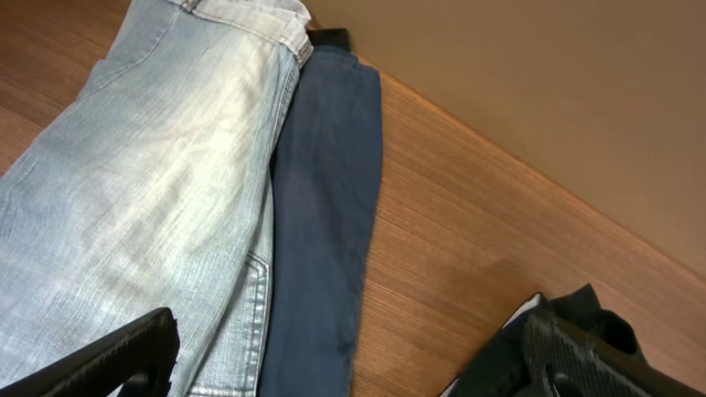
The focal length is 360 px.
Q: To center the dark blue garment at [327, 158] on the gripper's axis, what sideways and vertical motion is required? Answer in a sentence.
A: The in-plane displacement from the gripper axis to the dark blue garment at [327, 158] amounts to 26mm left and 48mm down.
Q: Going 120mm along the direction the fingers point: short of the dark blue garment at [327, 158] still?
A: Yep
